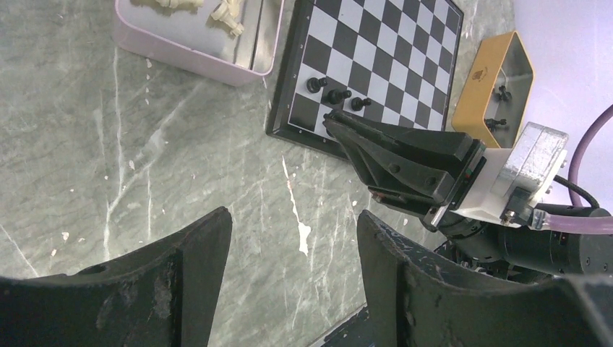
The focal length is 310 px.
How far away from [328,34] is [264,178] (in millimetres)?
167

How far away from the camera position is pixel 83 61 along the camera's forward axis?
22.5 cm

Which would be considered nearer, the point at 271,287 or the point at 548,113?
the point at 271,287

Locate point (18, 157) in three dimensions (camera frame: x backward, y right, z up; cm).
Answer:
(-20.7, -19.3, 1.2)

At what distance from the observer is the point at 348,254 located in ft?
1.268

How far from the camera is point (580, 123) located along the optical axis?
637 mm

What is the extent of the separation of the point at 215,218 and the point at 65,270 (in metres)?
0.179

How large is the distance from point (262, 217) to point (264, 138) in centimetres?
8.0

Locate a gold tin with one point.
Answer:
(499, 79)

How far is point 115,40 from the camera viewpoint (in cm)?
23.1

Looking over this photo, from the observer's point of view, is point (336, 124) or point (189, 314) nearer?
point (189, 314)

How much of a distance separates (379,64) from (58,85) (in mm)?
317

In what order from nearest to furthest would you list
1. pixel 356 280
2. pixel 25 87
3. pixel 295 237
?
1. pixel 25 87
2. pixel 295 237
3. pixel 356 280

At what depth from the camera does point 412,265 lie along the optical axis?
0.080m

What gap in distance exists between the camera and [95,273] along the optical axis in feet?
0.231

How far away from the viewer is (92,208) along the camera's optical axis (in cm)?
23.3

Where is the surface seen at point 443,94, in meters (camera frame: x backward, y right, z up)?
(-0.458, 0.203, 0.120)

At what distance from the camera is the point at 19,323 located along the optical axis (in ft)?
0.142
